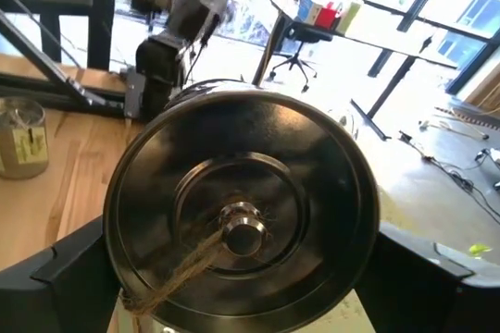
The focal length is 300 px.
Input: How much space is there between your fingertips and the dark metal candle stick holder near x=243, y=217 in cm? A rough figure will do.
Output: 3
